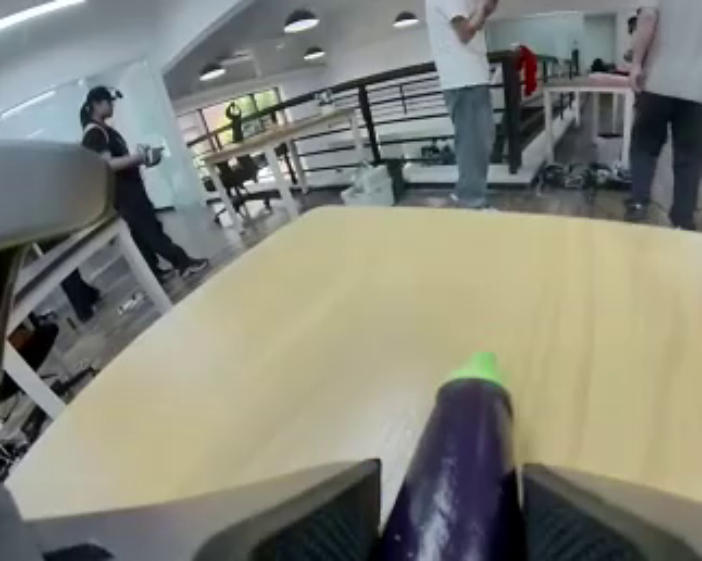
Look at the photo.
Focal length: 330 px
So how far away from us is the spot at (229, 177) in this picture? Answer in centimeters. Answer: 356.8cm
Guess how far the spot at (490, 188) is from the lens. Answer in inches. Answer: 89.3in
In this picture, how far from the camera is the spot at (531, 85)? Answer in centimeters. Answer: 214.8cm
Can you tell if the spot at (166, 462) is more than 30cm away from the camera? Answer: no
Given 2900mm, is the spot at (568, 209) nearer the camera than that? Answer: yes
